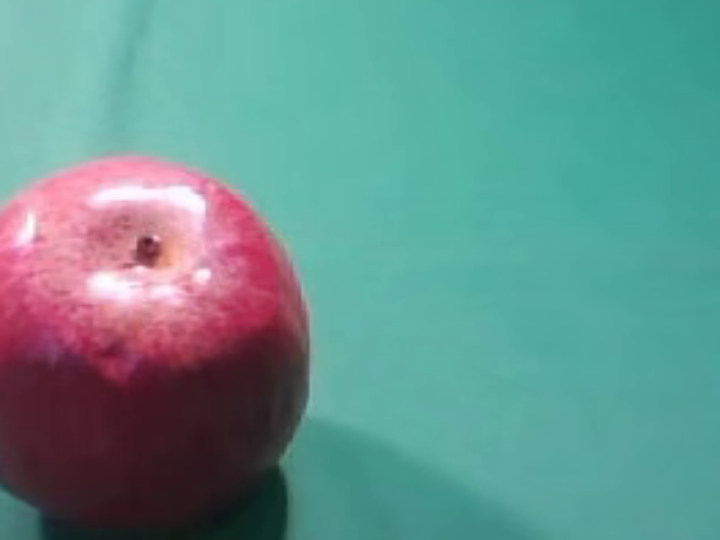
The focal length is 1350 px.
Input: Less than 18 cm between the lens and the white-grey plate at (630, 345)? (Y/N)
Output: No white-grey plate in view
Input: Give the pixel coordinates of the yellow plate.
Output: No yellow plate visible
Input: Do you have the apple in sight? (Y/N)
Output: Y
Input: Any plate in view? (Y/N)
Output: N
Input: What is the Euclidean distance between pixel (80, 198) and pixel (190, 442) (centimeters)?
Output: 6
